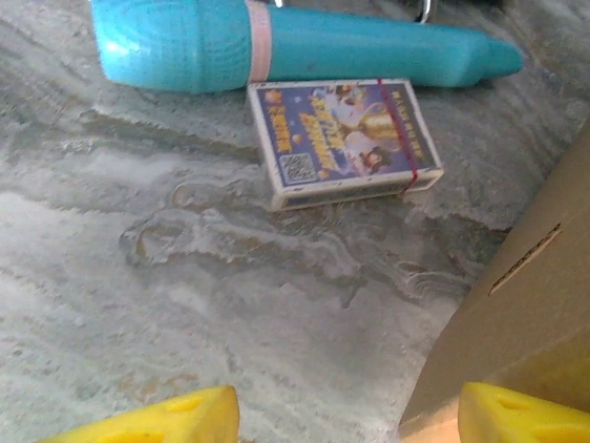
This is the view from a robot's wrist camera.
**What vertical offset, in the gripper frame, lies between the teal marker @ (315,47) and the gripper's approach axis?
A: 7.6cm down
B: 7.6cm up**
B

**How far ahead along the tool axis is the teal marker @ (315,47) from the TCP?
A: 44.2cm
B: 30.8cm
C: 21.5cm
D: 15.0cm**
D

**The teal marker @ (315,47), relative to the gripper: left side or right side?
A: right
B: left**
B

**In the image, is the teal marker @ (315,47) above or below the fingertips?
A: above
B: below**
A

